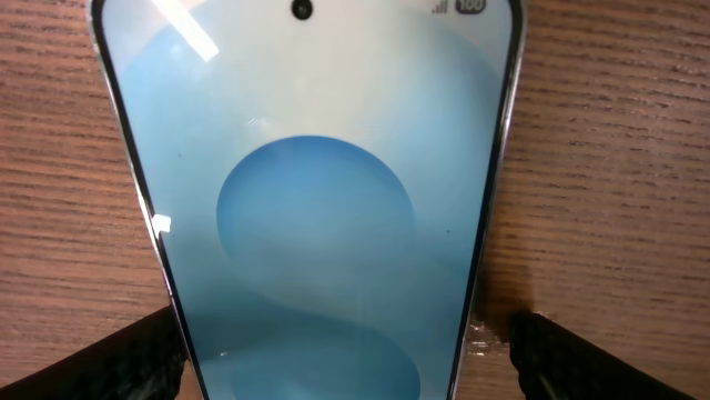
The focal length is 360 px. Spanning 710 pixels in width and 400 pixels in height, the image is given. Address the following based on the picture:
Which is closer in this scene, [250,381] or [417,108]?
[417,108]

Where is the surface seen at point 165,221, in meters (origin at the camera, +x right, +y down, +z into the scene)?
(-0.041, 0.004, 0.078)

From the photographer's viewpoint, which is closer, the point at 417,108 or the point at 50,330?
the point at 417,108

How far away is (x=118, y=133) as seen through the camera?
0.244ft

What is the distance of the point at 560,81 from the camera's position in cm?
7.1

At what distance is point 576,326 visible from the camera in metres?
0.099

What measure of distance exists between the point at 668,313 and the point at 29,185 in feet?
0.535

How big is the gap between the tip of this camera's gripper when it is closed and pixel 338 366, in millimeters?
11

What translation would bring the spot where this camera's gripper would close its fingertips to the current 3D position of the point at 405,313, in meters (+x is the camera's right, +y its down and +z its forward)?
(0.013, -0.006, -0.006)

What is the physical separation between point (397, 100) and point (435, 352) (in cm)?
6.8

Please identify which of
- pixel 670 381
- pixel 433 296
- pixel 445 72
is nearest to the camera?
pixel 445 72

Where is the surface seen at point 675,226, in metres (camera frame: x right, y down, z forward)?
(0.077, 0.006, 0.085)

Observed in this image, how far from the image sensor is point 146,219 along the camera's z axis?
78 millimetres

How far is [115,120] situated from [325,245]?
0.050m

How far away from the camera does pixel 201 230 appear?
7.8 centimetres

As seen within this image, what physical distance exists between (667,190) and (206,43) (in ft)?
0.335

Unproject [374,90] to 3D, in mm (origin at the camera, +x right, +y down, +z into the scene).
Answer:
(3, -20, 67)

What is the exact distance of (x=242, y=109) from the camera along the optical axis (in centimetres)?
6.8

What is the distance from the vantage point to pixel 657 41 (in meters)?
0.067

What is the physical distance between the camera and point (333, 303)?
87 millimetres

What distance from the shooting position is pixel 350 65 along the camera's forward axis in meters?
0.065

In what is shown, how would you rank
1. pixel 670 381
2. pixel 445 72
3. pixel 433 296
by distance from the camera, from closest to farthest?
pixel 445 72, pixel 433 296, pixel 670 381

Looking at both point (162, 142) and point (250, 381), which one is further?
point (250, 381)

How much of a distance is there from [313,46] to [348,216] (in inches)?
1.34

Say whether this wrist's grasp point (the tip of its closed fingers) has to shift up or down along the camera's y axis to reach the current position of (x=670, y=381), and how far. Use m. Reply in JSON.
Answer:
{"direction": "down", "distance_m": 0.021}

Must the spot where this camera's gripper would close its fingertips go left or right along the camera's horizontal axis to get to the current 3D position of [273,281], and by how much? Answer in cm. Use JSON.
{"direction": "left", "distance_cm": 1.8}

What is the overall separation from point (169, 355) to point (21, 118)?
0.201ft
